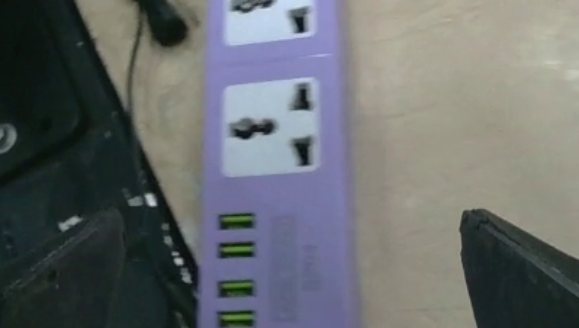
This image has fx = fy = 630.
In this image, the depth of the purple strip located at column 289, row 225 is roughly 0.207 m.
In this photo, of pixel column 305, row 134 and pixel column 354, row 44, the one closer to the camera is pixel column 305, row 134.
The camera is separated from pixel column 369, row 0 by 0.254 m.
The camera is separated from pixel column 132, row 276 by 0.242 m.
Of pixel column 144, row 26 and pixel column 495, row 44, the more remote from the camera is pixel column 144, row 26.
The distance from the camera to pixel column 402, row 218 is 0.228 m.
